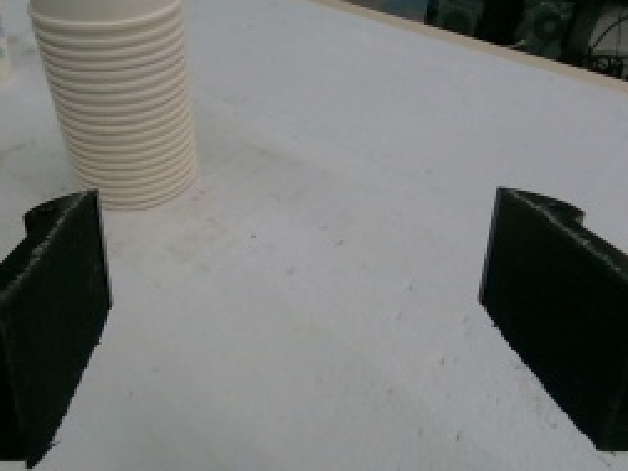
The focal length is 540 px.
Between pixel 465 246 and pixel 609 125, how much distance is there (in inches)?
7.03

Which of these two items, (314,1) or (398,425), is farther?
(314,1)

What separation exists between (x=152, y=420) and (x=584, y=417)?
15.5cm

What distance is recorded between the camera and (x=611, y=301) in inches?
3.13

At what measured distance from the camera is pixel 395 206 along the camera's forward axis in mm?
303

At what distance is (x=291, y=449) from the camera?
19.2 cm

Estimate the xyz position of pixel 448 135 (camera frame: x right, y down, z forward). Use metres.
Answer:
(0.086, -0.065, 0.367)

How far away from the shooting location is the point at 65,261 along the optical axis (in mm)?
85

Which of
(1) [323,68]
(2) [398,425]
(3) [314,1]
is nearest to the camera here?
(2) [398,425]

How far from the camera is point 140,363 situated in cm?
21.4

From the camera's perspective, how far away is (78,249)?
9.2 centimetres

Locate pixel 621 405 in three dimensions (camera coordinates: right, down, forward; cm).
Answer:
(4.2, 2.4, 7.9)

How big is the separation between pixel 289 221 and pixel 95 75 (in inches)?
4.68

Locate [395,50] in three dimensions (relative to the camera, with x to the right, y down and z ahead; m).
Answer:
(0.067, -0.155, 0.469)

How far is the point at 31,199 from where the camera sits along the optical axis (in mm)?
288

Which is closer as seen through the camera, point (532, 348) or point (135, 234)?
point (532, 348)

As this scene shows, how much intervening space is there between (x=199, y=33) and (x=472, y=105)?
24.9 cm

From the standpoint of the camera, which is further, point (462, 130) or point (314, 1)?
point (314, 1)

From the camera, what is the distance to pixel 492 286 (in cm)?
11.2

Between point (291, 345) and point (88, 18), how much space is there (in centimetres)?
16.5

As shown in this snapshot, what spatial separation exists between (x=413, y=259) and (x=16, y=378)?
0.733 ft

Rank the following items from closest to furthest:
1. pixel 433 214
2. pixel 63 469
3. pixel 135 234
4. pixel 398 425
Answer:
pixel 63 469, pixel 398 425, pixel 135 234, pixel 433 214

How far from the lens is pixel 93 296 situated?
9.8 centimetres
